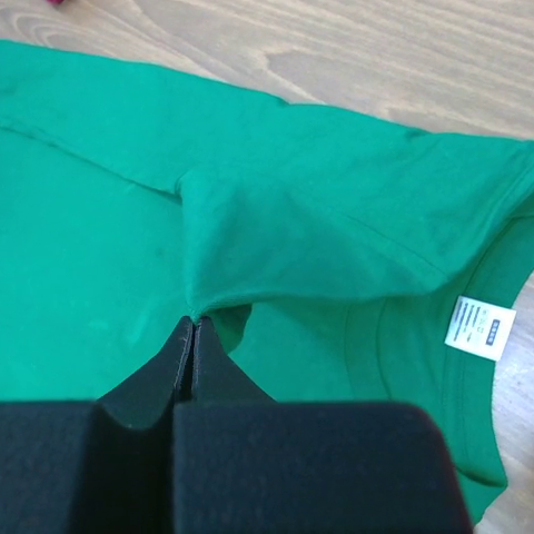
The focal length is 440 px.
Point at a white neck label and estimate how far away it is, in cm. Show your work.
Position in the image: (480, 326)
Endpoints: (471, 352), (488, 303)
Size in pixels = √((488 - 471)² + (352 - 303)²) = 52 px
Physical size ≈ 3.1 cm
Distance = focal length · physical size / size in pixels = 440 · 3.1 / 52 = 26.2 cm
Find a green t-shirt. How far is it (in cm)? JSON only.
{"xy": [55, 223], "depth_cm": 40.6}
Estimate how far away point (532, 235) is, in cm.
25.6
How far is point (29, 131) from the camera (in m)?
0.432
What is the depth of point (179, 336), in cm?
12.5
